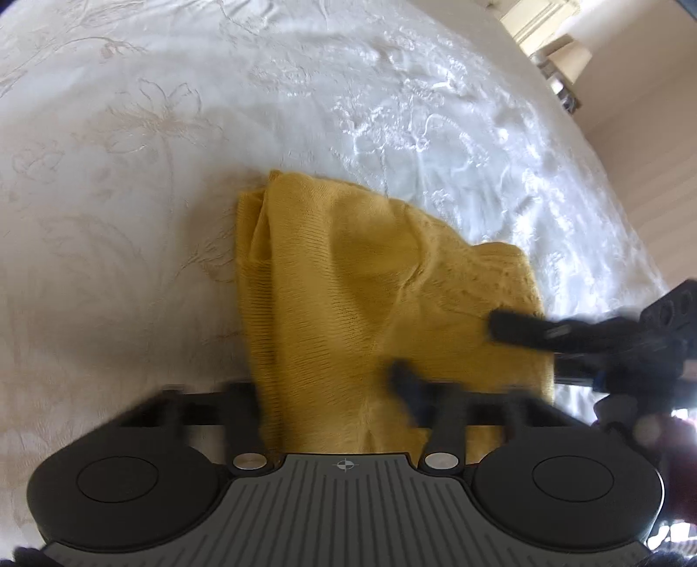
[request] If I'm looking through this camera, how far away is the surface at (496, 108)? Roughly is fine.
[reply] 42 cm.
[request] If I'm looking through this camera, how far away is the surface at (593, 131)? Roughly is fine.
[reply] 149 cm.
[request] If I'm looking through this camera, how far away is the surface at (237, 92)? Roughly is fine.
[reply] 16 cm.
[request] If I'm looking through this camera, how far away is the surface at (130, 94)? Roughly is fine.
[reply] 12 cm.
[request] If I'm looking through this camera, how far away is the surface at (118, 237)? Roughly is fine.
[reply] 11 cm.
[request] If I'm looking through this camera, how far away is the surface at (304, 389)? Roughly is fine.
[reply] 11 cm.
